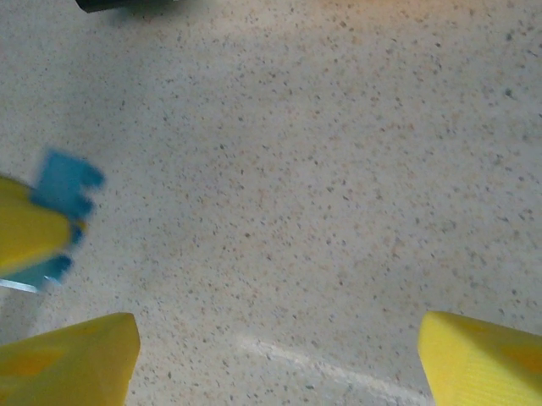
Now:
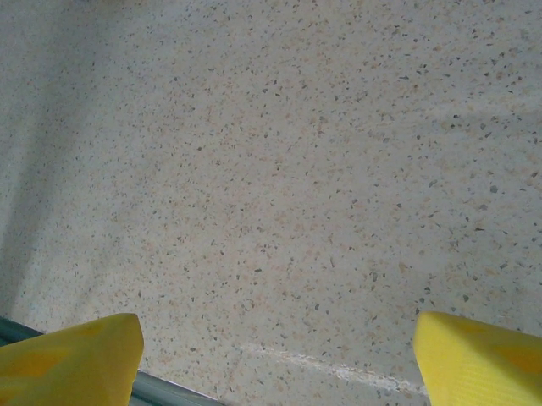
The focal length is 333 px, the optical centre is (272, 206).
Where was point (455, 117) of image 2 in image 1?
out of view
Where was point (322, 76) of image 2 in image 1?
[402, 191]
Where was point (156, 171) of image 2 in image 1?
[194, 246]
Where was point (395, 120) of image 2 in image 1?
[488, 265]
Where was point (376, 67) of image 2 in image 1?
[469, 197]
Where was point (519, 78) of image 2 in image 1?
out of view
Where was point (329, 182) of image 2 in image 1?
[401, 314]
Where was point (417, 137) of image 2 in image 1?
[513, 292]
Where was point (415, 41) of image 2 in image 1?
[521, 179]
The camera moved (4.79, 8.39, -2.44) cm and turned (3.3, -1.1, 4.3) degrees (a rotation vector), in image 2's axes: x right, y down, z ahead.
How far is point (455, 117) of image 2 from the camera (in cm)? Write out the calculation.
Match in image 1: out of view, so can't triangulate
Depth by eye ≈ 18.0 cm
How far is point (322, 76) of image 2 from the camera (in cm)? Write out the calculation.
Match in image 1: (402, 191)
Lens distortion: small
With the camera's turn undone = (402, 191) rotated by (-3.3, 1.1, -4.3) degrees = (408, 200)
Shift in y = 200 - 76 = 124 px
Pixels from centre = 200 - 206 = -6 px
Depth = (focal length × move down - pixels from centre × move ahead) / shift = (333 × 8.39 - (-6) × (-2.44)) / 124 = (2793.87 - 14.64) / 124 = 2779.23 / 124 = 22.4 cm
